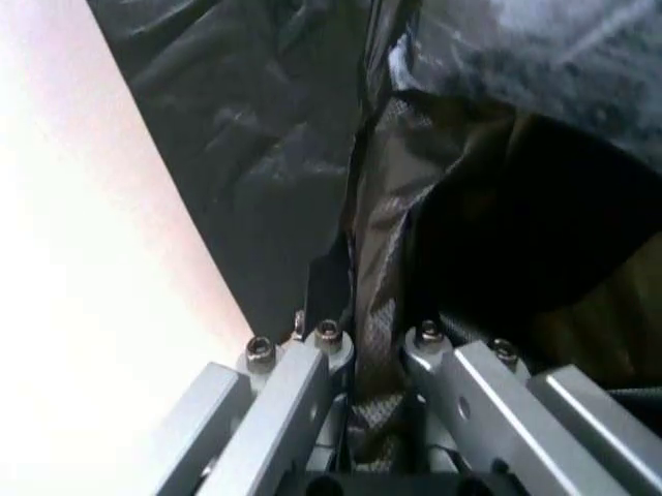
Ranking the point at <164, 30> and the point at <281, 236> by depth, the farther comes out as the point at <281, 236>.
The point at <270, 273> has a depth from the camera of 28.5 cm.
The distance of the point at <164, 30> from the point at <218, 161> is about 7.2 cm.
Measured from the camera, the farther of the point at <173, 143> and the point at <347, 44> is the point at <347, 44>.
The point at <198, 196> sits 24.4 cm from the camera.
